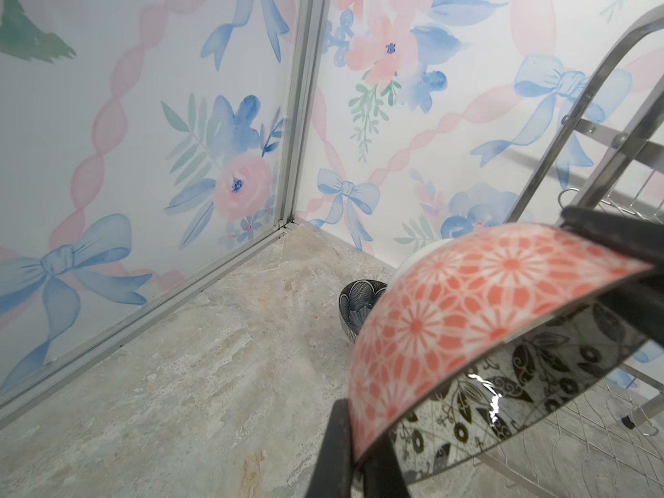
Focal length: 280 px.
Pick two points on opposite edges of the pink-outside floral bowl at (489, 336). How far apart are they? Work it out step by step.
True span ≈ 7.6 cm
Edges: (350, 413), (624, 256)
Span in the image = √((624 − 350)² + (413 − 256)²) = 316 px
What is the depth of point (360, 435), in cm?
7.0
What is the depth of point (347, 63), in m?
0.490
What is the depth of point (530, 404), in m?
0.132
